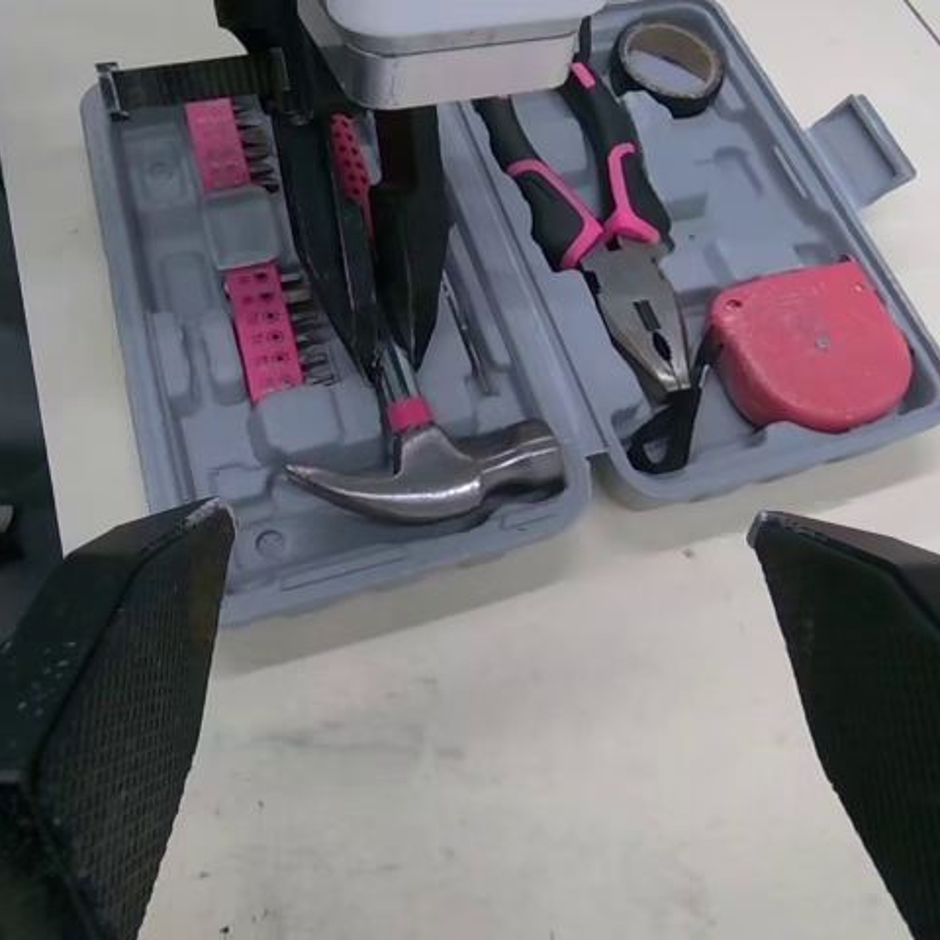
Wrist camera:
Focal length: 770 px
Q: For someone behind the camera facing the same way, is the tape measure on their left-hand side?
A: no
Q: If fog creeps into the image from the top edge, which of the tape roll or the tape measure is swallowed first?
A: the tape roll
